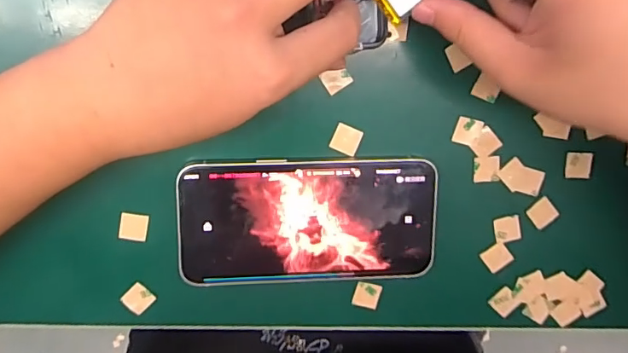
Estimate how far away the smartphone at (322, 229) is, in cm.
27.3
